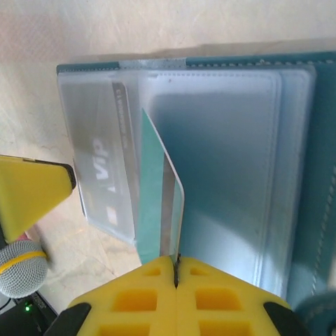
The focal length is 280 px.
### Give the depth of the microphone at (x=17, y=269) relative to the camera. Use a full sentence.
Measured from the camera, the microphone at (x=17, y=269) is 10.5 inches away.

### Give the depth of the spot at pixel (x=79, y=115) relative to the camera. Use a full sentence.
Measured from the camera, the spot at pixel (x=79, y=115) is 6.1 inches away.

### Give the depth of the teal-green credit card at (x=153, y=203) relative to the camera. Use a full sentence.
Measured from the camera, the teal-green credit card at (x=153, y=203) is 4.9 inches away.

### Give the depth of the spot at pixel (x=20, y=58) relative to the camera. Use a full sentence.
Measured from the camera, the spot at pixel (x=20, y=58) is 8.1 inches away.

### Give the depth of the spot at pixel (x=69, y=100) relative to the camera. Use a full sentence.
Measured from the camera, the spot at pixel (x=69, y=100) is 6.2 inches away.

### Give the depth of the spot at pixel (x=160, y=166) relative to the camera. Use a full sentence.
Measured from the camera, the spot at pixel (x=160, y=166) is 4.5 inches away.

